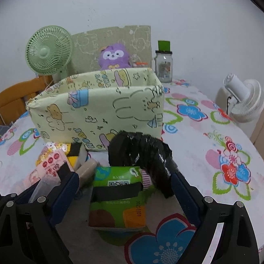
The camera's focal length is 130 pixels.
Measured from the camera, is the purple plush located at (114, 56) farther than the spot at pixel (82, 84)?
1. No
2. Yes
2.
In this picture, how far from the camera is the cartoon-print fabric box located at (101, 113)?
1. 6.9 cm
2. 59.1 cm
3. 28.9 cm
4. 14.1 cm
4.
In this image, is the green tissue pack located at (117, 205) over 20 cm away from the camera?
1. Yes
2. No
2.
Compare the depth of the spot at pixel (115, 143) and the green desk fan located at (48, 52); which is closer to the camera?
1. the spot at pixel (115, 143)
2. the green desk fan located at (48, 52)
1.
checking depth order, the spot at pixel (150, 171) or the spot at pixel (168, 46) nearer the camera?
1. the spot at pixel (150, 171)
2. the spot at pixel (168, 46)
1.
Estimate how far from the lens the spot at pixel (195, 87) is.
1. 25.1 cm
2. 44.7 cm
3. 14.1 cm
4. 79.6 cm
2.
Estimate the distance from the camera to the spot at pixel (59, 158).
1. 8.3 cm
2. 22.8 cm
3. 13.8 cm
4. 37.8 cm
3.
